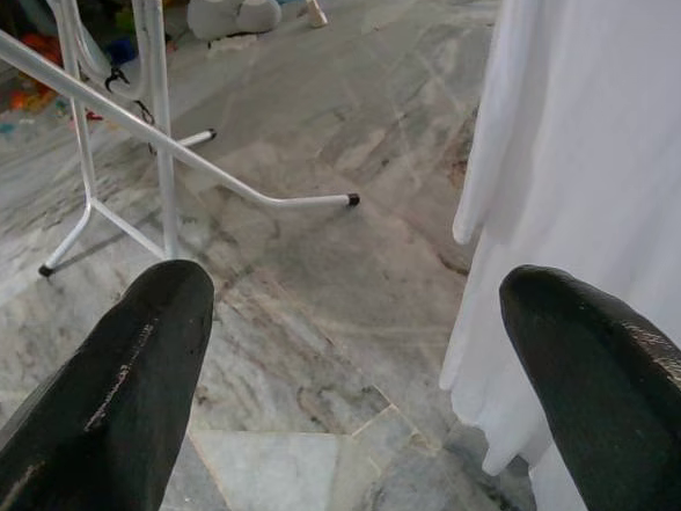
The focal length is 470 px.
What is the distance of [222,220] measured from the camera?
1192mm

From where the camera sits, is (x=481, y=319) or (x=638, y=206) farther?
(x=481, y=319)

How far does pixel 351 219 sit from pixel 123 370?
105.6 centimetres

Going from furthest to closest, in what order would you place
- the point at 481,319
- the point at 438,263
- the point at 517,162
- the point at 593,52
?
the point at 438,263, the point at 481,319, the point at 517,162, the point at 593,52

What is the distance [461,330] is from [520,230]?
0.24 metres

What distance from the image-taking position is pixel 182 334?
0.272 feet

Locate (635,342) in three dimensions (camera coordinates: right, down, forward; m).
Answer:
(0.043, 0.013, 0.068)

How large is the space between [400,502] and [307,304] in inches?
16.31

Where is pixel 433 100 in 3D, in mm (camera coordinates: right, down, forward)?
(264, -439, 1341)

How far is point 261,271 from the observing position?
106.9cm

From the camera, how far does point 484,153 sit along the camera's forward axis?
367mm

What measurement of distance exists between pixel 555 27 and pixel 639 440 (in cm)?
32.3

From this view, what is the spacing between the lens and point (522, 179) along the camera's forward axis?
0.39 metres

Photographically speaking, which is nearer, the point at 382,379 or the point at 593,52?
the point at 593,52

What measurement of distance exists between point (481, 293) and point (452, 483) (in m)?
0.38

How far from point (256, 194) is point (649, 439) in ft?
3.14

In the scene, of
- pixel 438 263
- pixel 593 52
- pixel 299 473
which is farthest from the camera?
pixel 438 263

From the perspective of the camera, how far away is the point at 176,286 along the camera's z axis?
0.281ft

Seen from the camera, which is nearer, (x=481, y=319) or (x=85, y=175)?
(x=481, y=319)

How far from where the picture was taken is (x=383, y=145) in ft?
4.12

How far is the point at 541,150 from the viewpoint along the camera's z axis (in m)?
0.36

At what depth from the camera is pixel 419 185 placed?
1.14m

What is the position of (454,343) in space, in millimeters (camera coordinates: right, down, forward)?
(162, 125, 669)
